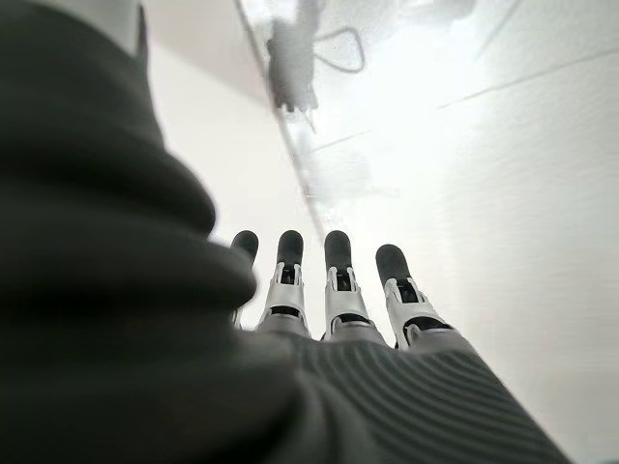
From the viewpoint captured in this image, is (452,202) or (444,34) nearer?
(444,34)

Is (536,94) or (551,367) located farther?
(551,367)

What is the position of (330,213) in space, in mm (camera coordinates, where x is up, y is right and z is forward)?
(48, 100, 629)

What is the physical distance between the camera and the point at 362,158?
0.56m

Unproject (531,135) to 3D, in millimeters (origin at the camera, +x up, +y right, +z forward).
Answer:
(166, 413, 477)

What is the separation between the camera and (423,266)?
24.92 inches

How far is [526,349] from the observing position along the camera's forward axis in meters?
0.67

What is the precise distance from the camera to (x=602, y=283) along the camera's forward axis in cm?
55.6

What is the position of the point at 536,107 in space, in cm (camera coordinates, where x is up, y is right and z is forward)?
(20.5, 40.6, 45.8)

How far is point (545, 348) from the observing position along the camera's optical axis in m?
0.65

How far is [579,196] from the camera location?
0.50 metres

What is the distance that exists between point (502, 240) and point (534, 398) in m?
0.49

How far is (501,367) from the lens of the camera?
0.71 metres

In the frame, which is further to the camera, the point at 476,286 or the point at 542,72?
the point at 476,286

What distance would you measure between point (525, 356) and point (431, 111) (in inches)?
24.45

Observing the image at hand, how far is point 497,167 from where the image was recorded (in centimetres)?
51.1

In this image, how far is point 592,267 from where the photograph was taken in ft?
1.79

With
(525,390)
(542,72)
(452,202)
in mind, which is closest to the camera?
(542,72)

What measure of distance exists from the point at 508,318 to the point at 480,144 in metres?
0.41

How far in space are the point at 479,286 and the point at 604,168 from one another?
0.971 ft

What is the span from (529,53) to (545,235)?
12.78 inches

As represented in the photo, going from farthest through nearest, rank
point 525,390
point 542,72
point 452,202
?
1. point 525,390
2. point 452,202
3. point 542,72

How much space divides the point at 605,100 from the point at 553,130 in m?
0.08
